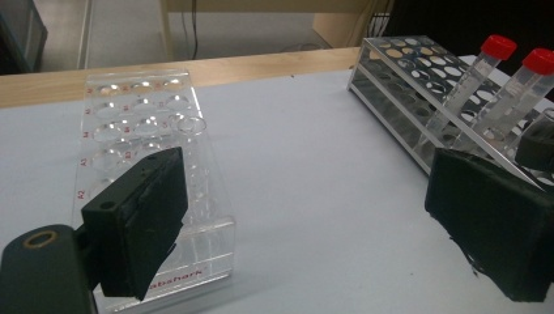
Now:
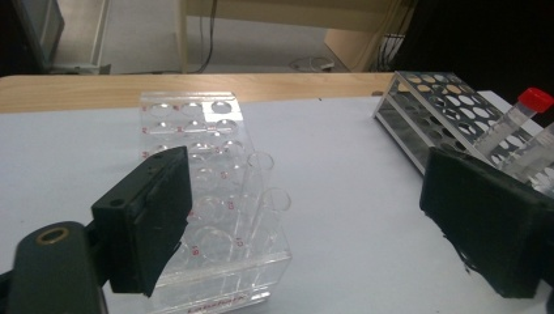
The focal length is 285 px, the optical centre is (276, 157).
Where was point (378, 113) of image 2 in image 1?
[352, 84]
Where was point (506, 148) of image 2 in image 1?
[477, 103]
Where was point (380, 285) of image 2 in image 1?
[352, 253]
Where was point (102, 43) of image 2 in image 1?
[88, 49]
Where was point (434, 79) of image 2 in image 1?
[405, 43]
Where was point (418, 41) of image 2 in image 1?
[405, 16]
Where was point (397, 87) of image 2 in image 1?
[369, 55]
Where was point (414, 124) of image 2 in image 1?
[386, 91]
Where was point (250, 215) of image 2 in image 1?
[195, 185]
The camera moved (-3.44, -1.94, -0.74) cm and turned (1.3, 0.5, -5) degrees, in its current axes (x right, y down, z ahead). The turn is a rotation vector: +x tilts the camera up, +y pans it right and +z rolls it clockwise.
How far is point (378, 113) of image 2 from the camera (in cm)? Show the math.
Match in image 1: (352, 84)
Lens distortion: small
Without the rotation = (352, 84) rotated by (-1.3, -0.5, 5) degrees = (355, 98)
Disparity in x = 355 - 378 = -23 px
Pixels from centre = 355 - 276 = 79 px
Depth = (focal length * move right - pixels from centre * move ahead) / disparity = (285 * (-3.44) - 79 * (-0.74)) / (-23) = (-980.4 - (-58.46)) / (-23) = -921.94 / (-23) = 40.1 cm
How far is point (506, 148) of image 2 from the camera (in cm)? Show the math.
Match in image 1: (477, 103)
Lens distortion: small
Without the rotation = (477, 103) rotated by (-1.3, -0.5, 5) degrees = (476, 127)
Disparity in x = 476 - 506 = -30 px
Pixels from centre = 476 - 276 = 200 px
Depth = (focal length * move right - pixels from centre * move ahead) / disparity = (285 * (-3.44) - 200 * (-0.74)) / (-30) = (-980.4 - (-148)) / (-30) = -832.4 / (-30) = 27.7 cm
